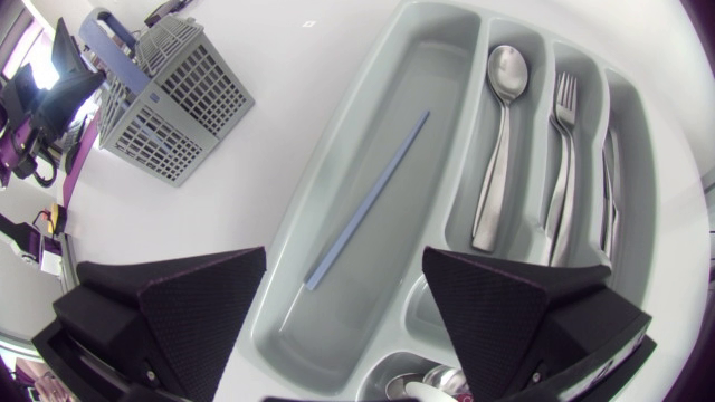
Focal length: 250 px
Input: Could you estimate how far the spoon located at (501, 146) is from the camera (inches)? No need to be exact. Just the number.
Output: 7
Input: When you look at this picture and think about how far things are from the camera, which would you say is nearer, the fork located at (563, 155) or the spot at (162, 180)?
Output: fork located at (563, 155)
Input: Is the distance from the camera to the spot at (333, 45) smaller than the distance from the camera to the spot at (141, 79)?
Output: no
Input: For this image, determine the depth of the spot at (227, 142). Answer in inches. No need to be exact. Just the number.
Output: 10
